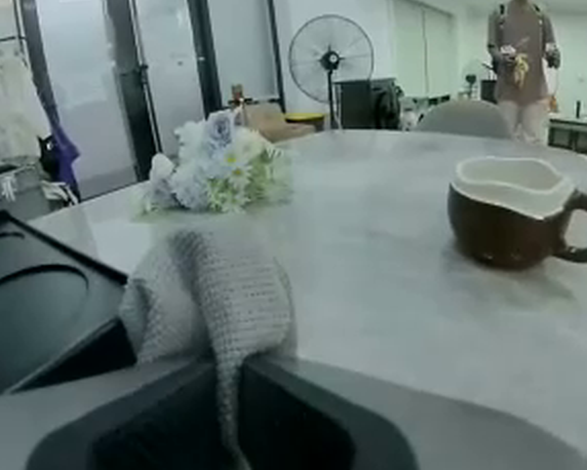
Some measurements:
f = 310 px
[request] How far from the camera would you say point column 142, row 21 is? In centimeters, please.
[reply] 209.0
[request] Determine whether point column 300, row 230 is positioned farther from the camera than point column 27, row 157. Reply YES or NO.
[reply] NO.
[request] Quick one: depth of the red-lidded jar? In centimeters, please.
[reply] Not in this picture.
[request] Give a pixel on the grey waffle cloth, and its distance along the optical axis in centimeters.
[reply] column 208, row 282, 10.6cm
